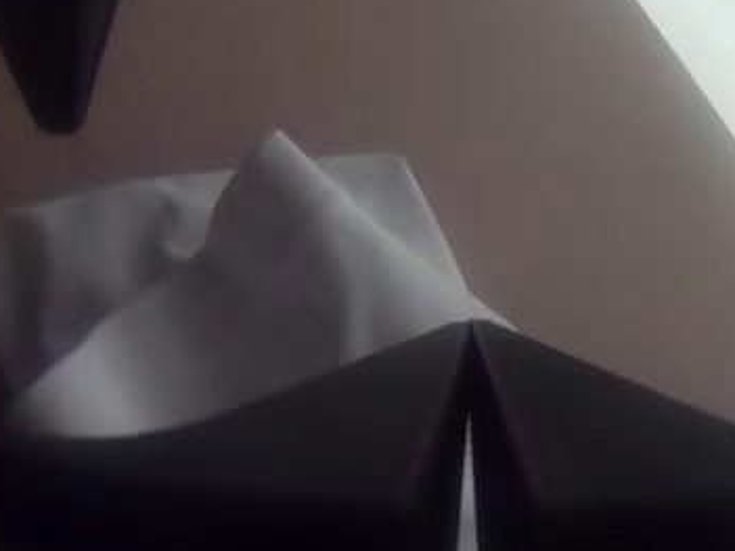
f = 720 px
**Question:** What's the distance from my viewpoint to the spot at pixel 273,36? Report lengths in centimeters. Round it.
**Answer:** ~34 centimeters

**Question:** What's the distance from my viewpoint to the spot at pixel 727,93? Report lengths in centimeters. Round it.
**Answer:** ~58 centimeters

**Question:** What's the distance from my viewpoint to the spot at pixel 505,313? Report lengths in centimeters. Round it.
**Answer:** ~32 centimeters

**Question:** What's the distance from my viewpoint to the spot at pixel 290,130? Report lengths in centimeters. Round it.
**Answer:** ~32 centimeters

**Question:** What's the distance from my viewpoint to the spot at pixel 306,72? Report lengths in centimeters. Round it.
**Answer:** ~34 centimeters

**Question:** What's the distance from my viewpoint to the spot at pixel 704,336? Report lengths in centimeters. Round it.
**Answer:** ~36 centimeters

